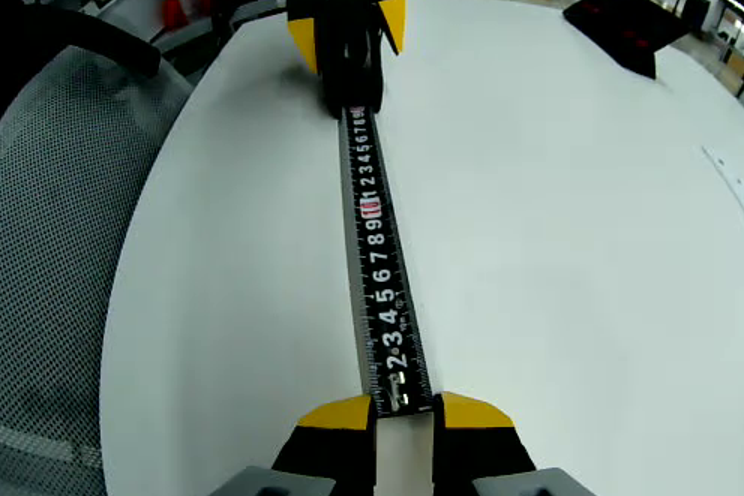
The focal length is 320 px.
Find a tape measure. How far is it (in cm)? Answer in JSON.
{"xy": [396, 370], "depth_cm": 12.0}
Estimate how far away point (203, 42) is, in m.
0.88
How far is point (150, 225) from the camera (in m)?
0.17
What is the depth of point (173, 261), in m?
0.16
